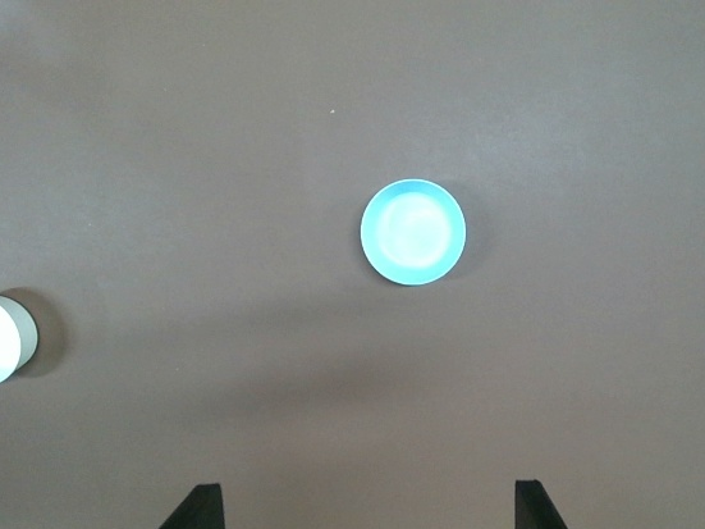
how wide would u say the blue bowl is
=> Around 12.3 centimetres
